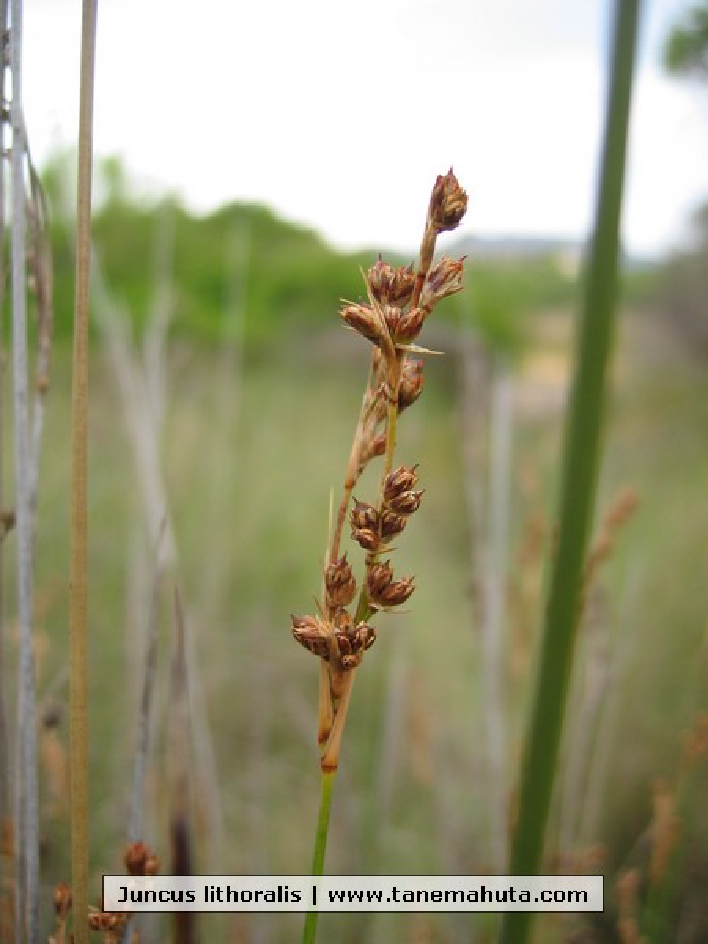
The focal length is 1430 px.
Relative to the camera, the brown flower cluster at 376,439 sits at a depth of 5.6 inches.
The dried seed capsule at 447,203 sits 5.3 inches from the camera.
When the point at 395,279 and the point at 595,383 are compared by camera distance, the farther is the point at 395,279.
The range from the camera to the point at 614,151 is 4.4 inches.
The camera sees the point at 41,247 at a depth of 7.4 inches.
